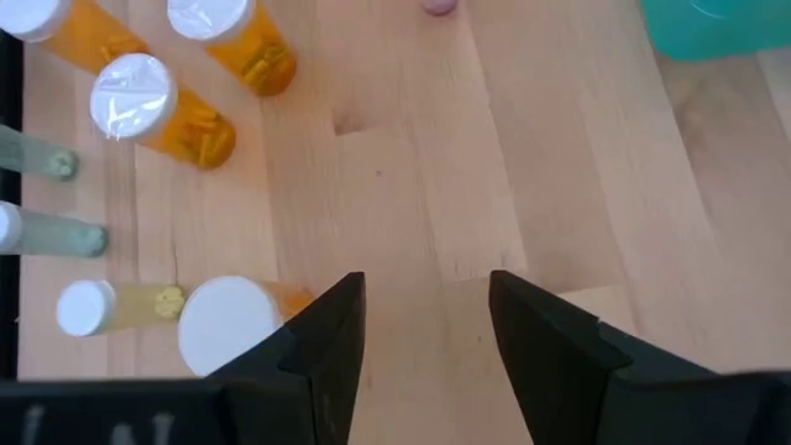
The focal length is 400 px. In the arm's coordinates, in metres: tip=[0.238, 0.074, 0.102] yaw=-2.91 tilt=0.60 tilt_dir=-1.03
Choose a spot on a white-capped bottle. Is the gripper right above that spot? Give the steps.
White-capped bottle: at (103, 307)
Spot straight below the gripper: (456, 300)
Offset right in the image ≈ -0.155 m
Offset up in the image ≈ -0.005 m
Image right, in the arm's axes = (cos(yaw), sin(yaw)) = (cos(-2.91), sin(-2.91)) = (-0.973, -0.230)
Image up, in the arm's axes = (-sin(yaw), cos(yaw)) = (0.230, -0.973)
Move = offset right * image right + offset up * image up = -0.155 * (-0.973, -0.230) + (-0.005) * (0.230, -0.973) = (0.150, 0.041) m
Target = tip + move = (0.238, 0.074) + (0.150, 0.041) = (0.388, 0.115) m
Distance to move = sqrt(0.150^2 + 0.041^2) = 0.156 m
Lined up (within 0.02 m)? 0.156 >= 0.02, so no
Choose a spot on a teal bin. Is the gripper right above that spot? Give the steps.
Teal bin: at (701, 30)
Spot straight below the gripper: (456, 300)
Offset right in the image ≈ 0.125 m
Offset up in the image ≈ 0.129 m
Image right, in the arm's axes = (cos(yaw), sin(yaw)) = (cos(-2.91), sin(-2.91)) = (-0.973, -0.230)
Image up, in the arm's axes = (-sin(yaw), cos(yaw)) = (0.230, -0.973)
Move = offset right * image right + offset up * image up = 0.125 * (-0.973, -0.230) + 0.129 * (0.230, -0.973) = (-0.092, -0.154) m
Target = tip + move = (0.238, 0.074) + (-0.092, -0.154) = (0.146, -0.080) m
Distance to move = sqrt((-0.092)^2 + (-0.154)^2) = 0.179 m
Lined up (within 0.02 m)? 0.179 >= 0.02, so no
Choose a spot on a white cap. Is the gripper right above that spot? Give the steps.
White cap: at (231, 319)
Spot straight below the gripper: (456, 300)
Offset right in the image ≈ -0.088 m
Offset up in the image ≈ -0.009 m
Image right, in the arm's axes = (cos(yaw), sin(yaw)) = (cos(-2.91), sin(-2.91)) = (-0.973, -0.230)
Image up, in the arm's axes = (-sin(yaw), cos(yaw)) = (0.230, -0.973)
Move = offset right * image right + offset up * image up = -0.088 * (-0.973, -0.230) + (-0.009) * (0.230, -0.973) = (0.084, 0.029) m
Target = tip + move = (0.238, 0.074) + (0.084, 0.029) = (0.322, 0.103) m
Distance to move = sqrt(0.084^2 + 0.029^2) = 0.089 m
Lined up (within 0.02 m)? 0.089 >= 0.02, so no
